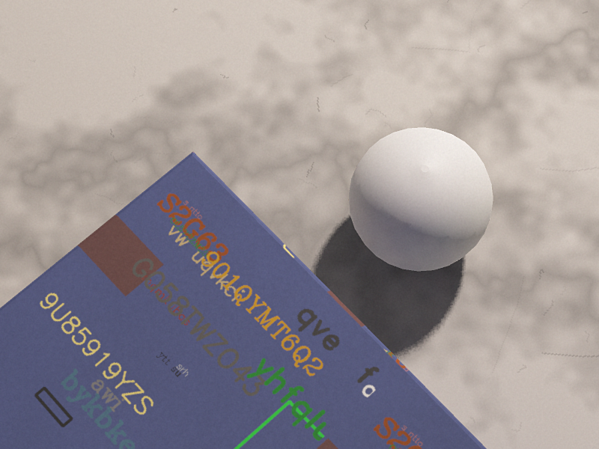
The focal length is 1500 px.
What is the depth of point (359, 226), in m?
0.440
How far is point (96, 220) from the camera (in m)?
0.469
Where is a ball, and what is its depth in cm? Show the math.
Pixel: (420, 199)
Edge pixels: (370, 147), (471, 249)
Size in the image = √((471 − 370)² + (249 − 147)²) = 144 px
True size ≈ 4.2 cm
Distance from the camera = focal length × true size / size in the image = 1500 × 4.2 / 144 = 43.8 cm
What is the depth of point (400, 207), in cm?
42.7
